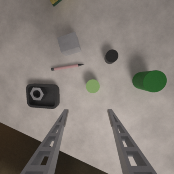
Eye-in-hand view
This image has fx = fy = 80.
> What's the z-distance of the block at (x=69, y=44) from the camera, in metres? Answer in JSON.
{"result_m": 0.20}
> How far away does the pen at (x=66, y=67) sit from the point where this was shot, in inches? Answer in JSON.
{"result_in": 9}
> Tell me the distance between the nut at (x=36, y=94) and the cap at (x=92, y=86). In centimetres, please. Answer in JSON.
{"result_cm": 18}
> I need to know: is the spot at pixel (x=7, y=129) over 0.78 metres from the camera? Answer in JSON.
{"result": false}
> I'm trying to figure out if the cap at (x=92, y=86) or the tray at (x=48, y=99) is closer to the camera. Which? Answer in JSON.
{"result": "cap"}
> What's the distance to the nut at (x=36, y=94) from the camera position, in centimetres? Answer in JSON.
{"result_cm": 25}
